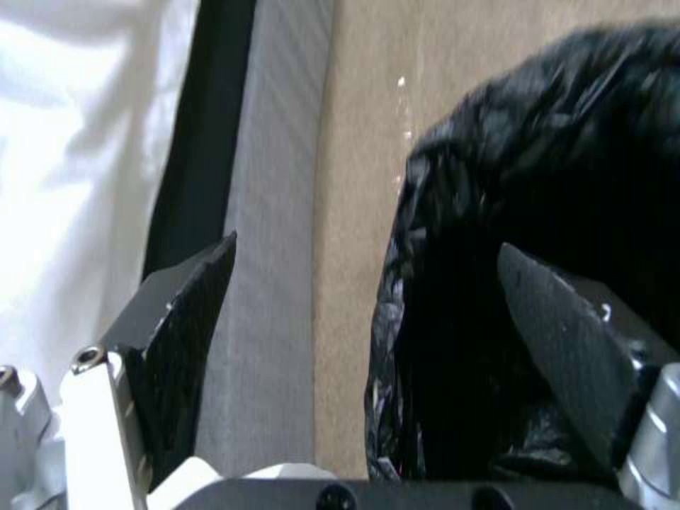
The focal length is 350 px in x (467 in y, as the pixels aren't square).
<question>Quick one: the spot at pixel column 107, row 131 nearer the lens than the spot at pixel column 367, row 111? Reply YES or NO.</question>
<answer>YES.</answer>
<question>please estimate depth for the spot at pixel column 347, row 303
Measure in m.</question>
<answer>0.524 m.</answer>
<question>What is the depth value of the spot at pixel column 324, row 277 in m?</question>
<answer>0.552 m.</answer>
